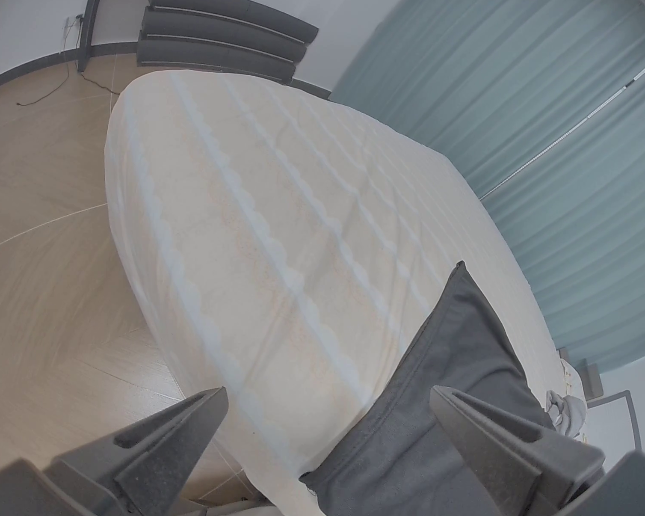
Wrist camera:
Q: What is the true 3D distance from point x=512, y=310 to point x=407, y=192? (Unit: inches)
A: 18.2
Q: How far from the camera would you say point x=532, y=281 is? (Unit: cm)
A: 116.2
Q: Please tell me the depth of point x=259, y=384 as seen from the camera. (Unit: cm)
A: 12.9
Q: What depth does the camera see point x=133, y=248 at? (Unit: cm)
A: 19.3
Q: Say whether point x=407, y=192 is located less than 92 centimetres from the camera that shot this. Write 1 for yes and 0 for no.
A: 1
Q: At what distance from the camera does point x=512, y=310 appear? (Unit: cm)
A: 49.1
